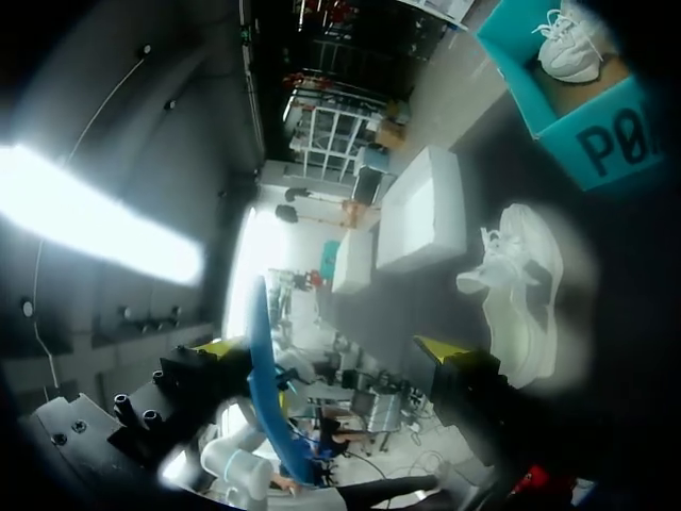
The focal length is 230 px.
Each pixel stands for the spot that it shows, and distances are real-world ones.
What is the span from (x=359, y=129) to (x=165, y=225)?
3.587 meters

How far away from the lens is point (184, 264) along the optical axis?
123.30 inches

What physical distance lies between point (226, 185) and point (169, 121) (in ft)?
8.317

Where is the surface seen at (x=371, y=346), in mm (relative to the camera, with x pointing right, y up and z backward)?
(173, -408, -954)

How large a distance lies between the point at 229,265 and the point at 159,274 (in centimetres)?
194.9

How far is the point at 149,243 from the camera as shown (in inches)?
83.56

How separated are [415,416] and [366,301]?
1.283 metres

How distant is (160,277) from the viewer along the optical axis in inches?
100.74

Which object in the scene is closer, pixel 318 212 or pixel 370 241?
pixel 370 241

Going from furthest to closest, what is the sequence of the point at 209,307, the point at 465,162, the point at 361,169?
the point at 209,307 > the point at 361,169 > the point at 465,162

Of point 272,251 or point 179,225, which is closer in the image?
point 179,225

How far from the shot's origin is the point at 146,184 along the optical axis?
1.862 metres

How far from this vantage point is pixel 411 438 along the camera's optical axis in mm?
1410

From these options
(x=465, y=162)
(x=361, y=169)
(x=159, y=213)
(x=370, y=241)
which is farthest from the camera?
(x=159, y=213)

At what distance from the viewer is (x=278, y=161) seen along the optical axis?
16.477 ft

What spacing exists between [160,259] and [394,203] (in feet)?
10.188

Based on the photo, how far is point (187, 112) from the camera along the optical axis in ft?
6.858

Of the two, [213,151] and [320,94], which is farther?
[213,151]

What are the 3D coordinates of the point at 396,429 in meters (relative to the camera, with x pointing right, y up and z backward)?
(0.599, -1.654, -1.624)

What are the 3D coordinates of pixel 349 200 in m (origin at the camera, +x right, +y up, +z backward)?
(0.351, 1.247, -4.899)

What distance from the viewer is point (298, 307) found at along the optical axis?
431.6 centimetres

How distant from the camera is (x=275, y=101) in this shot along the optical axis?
383.2 centimetres

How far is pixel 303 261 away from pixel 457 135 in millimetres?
3644
